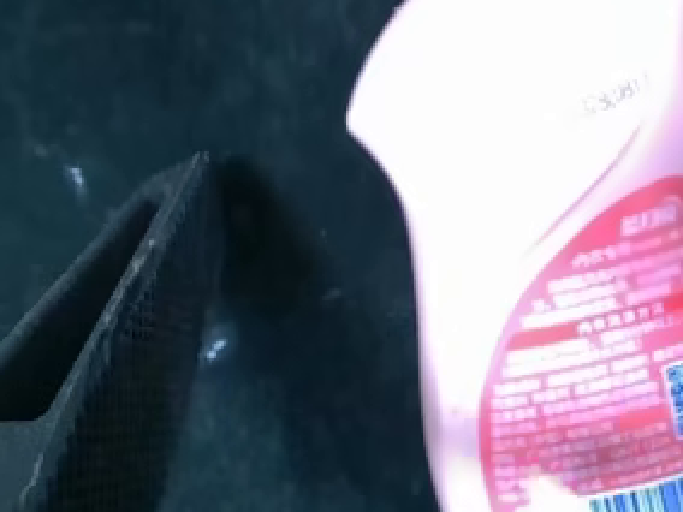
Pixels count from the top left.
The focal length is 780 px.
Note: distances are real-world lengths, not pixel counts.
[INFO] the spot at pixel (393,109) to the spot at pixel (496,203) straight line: 1.9 centimetres.
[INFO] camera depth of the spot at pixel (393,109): 10.4 centimetres.
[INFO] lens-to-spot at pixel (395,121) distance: 10.4 centimetres.
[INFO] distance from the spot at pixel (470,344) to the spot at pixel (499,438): 1.3 centimetres.
